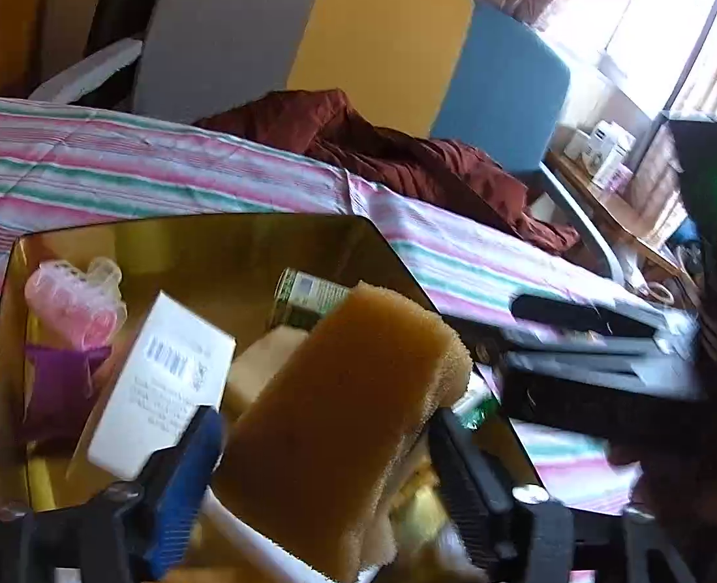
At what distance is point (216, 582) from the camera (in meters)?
0.131

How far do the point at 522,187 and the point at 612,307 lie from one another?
1.877 ft

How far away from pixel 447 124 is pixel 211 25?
0.647 meters

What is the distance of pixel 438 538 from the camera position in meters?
0.191

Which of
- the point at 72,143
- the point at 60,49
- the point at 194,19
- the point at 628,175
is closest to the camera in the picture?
the point at 72,143

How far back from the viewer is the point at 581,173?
1.259 m

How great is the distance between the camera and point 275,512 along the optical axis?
0.312 feet

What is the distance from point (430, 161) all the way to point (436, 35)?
1.610ft

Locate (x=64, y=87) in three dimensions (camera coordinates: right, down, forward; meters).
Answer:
(-0.482, -0.353, 0.475)

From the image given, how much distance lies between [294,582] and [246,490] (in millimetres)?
81

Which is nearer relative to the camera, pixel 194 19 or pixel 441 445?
pixel 441 445

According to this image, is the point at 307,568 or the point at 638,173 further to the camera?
the point at 638,173

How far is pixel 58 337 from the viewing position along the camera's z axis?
7.66 inches

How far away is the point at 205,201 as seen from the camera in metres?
0.361

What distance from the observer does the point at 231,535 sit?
148 millimetres

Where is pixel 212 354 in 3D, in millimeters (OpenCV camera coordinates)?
(-75, 32, 194)

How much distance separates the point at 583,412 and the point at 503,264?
43.1 cm

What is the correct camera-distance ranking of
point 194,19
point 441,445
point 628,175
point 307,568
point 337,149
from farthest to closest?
point 628,175 → point 194,19 → point 337,149 → point 307,568 → point 441,445

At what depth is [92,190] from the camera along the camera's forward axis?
0.316 m

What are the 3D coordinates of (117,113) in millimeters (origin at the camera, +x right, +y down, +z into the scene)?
(-313, -241, 424)

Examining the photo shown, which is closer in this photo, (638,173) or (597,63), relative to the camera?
(597,63)

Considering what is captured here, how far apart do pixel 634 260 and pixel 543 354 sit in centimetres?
135.6

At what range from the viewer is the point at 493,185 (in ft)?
2.188
